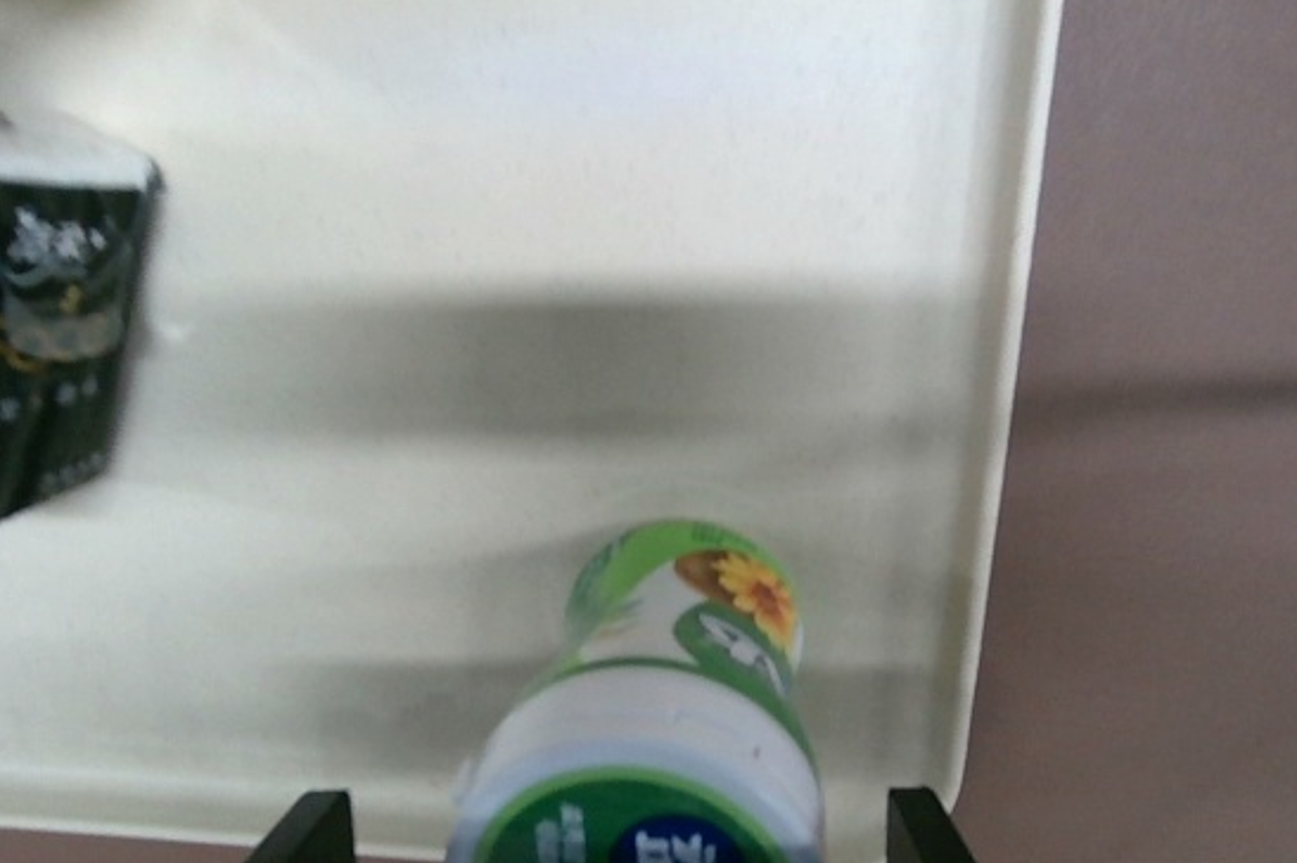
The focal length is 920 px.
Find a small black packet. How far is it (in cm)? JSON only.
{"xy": [22, 318], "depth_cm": 15.6}
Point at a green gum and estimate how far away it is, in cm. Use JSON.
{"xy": [641, 842], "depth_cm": 12.3}
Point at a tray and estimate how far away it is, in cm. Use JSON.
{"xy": [510, 200], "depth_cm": 17.8}
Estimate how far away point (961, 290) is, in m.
0.175
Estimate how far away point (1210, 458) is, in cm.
18.3
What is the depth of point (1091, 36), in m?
0.161
